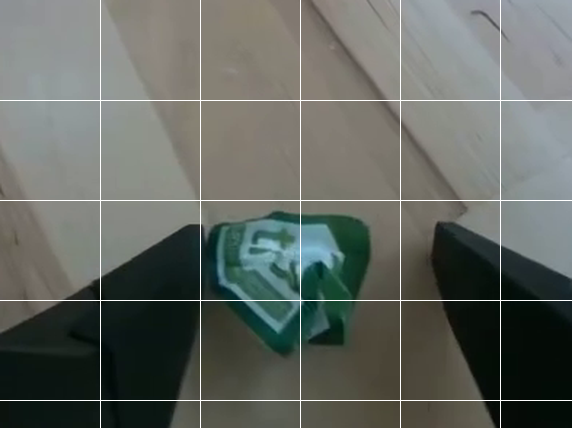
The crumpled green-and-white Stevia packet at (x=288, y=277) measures 0.029 meters across.
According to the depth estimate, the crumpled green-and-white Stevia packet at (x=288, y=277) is 0.089 meters from the camera.
